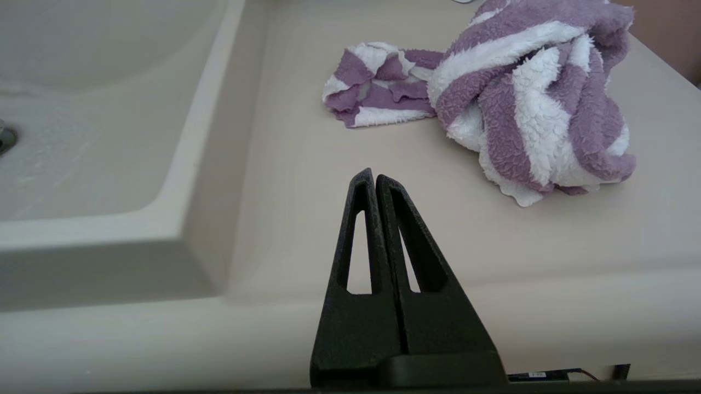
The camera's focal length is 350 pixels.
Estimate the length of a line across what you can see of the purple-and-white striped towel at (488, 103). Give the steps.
Physical size ≈ 18.8 cm
Opposite edges: (327, 106), (612, 101)
Size in pixels = √((612 - 327)² + (106 - 101)²) = 285 px
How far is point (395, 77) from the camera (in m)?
0.289
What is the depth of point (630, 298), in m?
0.183
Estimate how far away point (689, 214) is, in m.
0.217
